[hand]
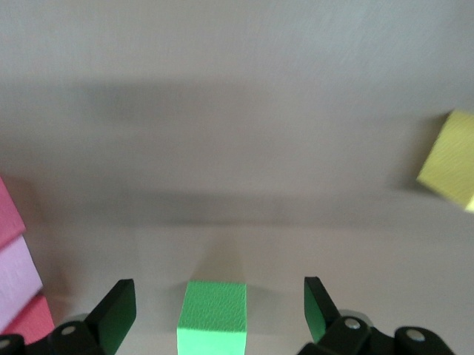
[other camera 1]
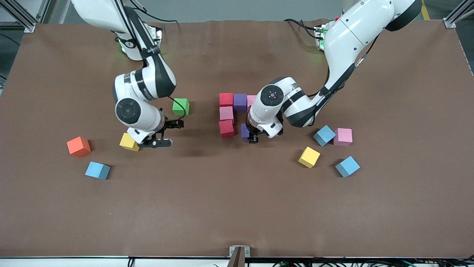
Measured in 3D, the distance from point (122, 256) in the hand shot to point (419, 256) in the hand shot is 295 millimetres.
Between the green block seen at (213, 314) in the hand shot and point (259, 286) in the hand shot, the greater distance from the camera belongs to point (259, 286) in the hand shot.
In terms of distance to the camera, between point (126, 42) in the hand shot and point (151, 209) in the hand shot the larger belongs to point (151, 209) in the hand shot.
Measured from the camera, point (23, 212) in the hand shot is 271 millimetres away.
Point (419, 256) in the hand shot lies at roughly 281 millimetres from the camera.
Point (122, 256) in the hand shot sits 286 millimetres from the camera.
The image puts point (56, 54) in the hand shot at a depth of 218 millimetres.
